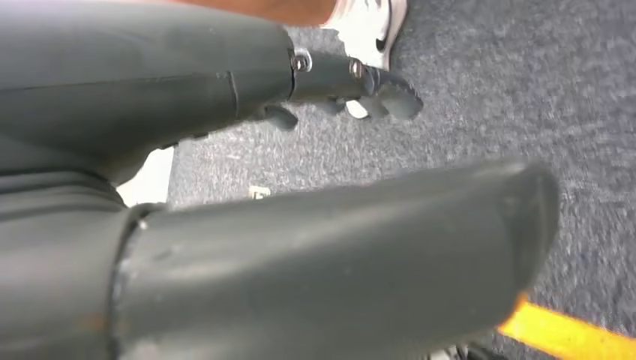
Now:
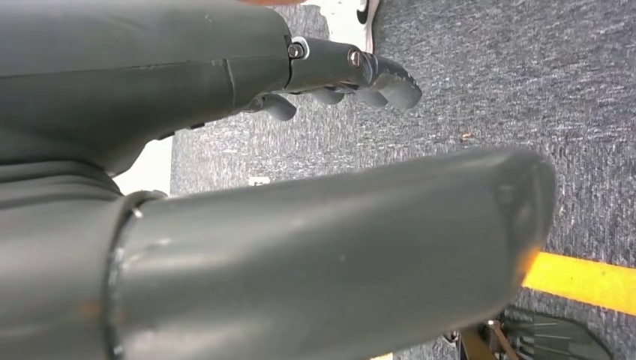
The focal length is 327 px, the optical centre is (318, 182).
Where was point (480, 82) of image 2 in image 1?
[495, 127]
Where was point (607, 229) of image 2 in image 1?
[611, 297]
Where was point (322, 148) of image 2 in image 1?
[326, 168]
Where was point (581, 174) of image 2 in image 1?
[589, 236]
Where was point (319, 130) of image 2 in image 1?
[325, 149]
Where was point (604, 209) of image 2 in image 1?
[609, 275]
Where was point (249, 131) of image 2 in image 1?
[254, 140]
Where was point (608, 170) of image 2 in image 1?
[616, 235]
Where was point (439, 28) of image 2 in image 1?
[458, 66]
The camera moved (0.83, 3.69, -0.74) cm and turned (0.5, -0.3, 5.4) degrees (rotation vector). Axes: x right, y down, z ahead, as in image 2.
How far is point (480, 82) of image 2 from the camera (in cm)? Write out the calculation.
In image 1: (495, 127)
Lens distortion: small
With the camera's turn undone = (495, 127) rotated by (-0.5, 0.3, -5.4) degrees = (491, 113)
Parallax in y = 113 - 82 = 31 px
Pixels from centre = 113 - 182 = -69 px
Depth = (focal length × move down - pixels from centre × move ahead) / parallax = (327 × 3.69 - (-69) × (-0.74)) / 31 = (1206.63 - 51.06) / 31 = 1155.57 / 31 = 37.3 cm
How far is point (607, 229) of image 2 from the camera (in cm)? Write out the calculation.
In image 1: (611, 297)
Lens distortion: small
With the camera's turn undone = (611, 297) rotated by (-0.5, 0.3, -5.4) degrees = (625, 272)
Parallax in y = 272 - 229 = 43 px
Pixels from centre = 272 - 182 = 90 px
Depth = (focal length × move down - pixels from centre × move ahead) / parallax = (327 × 3.69 - 90 × (-0.74)) / 43 = (1206.63 - (-66.6)) / 43 = 1273.23 / 43 = 29.6 cm
